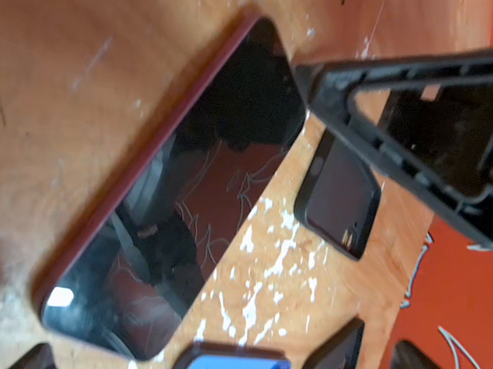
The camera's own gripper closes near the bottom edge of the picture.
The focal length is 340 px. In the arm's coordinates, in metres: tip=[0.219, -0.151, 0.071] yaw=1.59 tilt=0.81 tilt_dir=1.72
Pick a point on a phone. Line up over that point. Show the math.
Phone: pixel (176, 200)
Spot straight below the gripper: (114, 275)
Offset right in the image ≈ 0.031 m
Offset up in the image ≈ 0.018 m
Image right, in the arm's axes = (cos(yaw), sin(yaw)) = (cos(1.59), sin(1.59)) = (-0.019, 1.000)
Image up, in the arm's axes = (-sin(yaw), cos(yaw)) = (-1.000, -0.019)
Move = offset right * image right + offset up * image up = 0.031 * (-0.019, 1.000) + 0.018 * (-1.000, -0.019) = (-0.019, 0.031) m
Target = tip + move = (0.219, -0.151) + (-0.019, 0.031) = (0.200, -0.120) m
Length of the move = sqrt((-0.019)^2 + 0.031^2) = 0.036 m
Lined up before the move (within 0.02 m)? 0.036 >= 0.02, so no
